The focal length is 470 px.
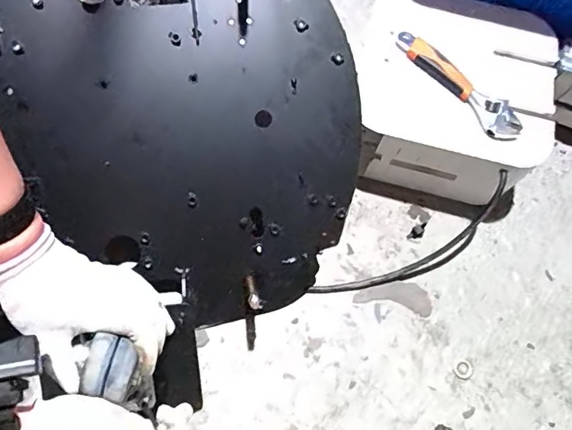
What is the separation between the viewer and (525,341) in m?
0.589

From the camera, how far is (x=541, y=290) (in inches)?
24.34

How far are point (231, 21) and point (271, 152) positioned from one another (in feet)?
0.498

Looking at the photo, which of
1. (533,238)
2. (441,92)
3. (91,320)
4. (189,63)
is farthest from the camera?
(533,238)

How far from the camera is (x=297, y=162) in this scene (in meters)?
0.551

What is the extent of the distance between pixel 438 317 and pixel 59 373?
434 millimetres

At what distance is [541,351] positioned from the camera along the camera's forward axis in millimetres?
584

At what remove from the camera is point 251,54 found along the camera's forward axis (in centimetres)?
53.9

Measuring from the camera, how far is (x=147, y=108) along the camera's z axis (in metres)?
0.523

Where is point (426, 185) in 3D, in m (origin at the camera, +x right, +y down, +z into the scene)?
(0.188, -0.040, 0.639)

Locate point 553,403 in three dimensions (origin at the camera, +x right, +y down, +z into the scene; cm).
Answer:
(31.2, 22.0, 56.1)

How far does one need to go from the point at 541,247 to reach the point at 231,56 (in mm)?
475

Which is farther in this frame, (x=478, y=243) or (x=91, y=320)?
(x=478, y=243)

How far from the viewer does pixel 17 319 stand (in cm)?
37.5

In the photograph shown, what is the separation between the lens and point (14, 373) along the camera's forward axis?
1.068 feet

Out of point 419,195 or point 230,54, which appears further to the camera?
point 419,195

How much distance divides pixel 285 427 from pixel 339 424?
2.39 inches

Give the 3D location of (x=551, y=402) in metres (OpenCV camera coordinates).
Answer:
(0.309, 0.219, 0.561)

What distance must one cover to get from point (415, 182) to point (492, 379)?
0.852ft

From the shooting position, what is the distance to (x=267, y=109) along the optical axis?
543 millimetres

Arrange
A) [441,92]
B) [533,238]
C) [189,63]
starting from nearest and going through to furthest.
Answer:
1. [189,63]
2. [441,92]
3. [533,238]

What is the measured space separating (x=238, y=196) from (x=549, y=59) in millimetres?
445

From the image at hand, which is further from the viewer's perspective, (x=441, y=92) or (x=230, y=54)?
(x=441, y=92)
